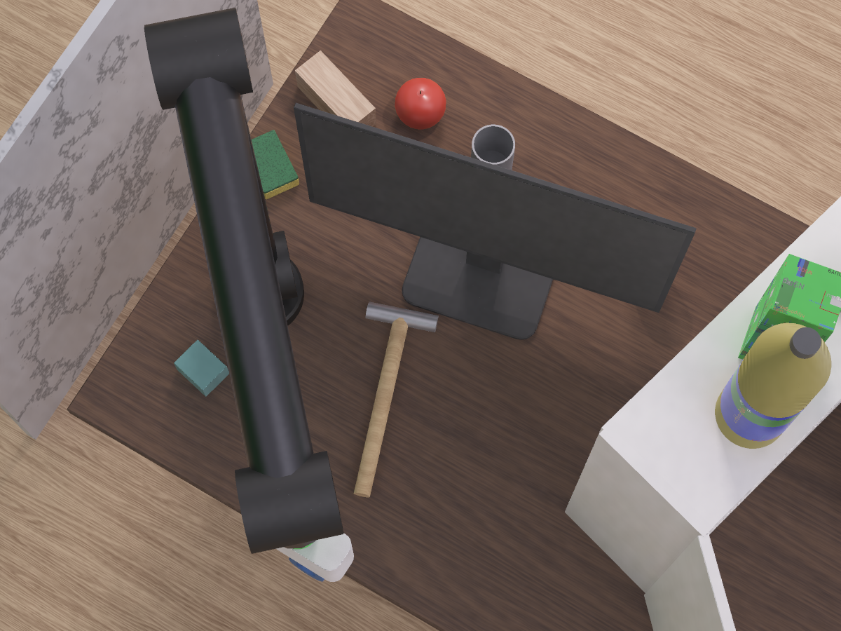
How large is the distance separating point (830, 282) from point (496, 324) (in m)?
0.793

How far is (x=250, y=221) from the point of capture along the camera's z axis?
1963 millimetres

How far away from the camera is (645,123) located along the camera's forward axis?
3.405m

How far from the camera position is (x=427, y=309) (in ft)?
8.556

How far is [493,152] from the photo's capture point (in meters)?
2.691

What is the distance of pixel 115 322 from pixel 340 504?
0.933m

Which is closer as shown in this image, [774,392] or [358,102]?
[774,392]

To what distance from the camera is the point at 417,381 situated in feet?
8.467

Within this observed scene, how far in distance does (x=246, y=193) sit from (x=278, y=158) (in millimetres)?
701

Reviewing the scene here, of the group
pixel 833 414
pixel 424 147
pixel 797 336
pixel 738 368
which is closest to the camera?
pixel 797 336

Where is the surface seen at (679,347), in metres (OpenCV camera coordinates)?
(0.402, 0.049, 2.597)

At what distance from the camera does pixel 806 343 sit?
174.8 cm

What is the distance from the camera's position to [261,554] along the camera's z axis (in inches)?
123.63

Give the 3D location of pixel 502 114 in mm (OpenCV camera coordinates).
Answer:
(132, -326, 2715)

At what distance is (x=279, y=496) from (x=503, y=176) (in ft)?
1.840

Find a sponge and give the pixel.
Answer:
(273, 165)

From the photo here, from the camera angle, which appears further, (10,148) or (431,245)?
(431,245)

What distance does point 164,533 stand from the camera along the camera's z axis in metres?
3.152
